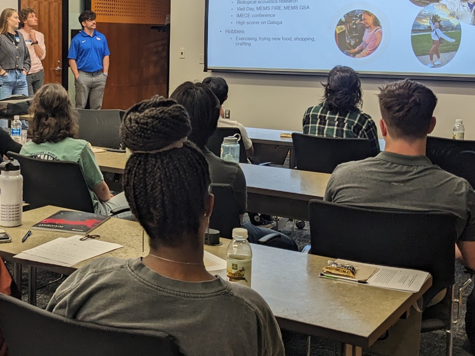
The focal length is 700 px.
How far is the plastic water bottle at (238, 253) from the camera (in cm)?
188.3
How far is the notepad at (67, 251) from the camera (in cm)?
217.6
